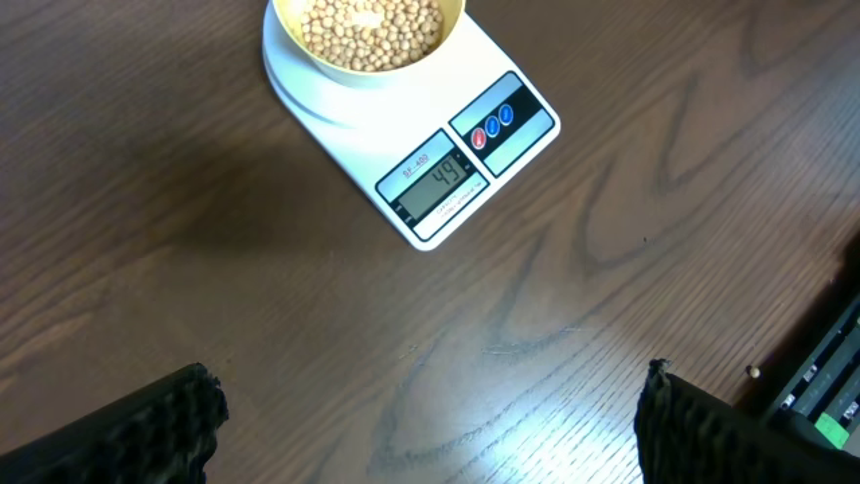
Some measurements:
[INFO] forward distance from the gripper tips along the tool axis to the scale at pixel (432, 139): 251 mm
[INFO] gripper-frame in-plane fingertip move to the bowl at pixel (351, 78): 51 mm left, 44 mm up
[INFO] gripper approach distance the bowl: 218 mm
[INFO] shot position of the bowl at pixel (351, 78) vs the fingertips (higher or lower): higher
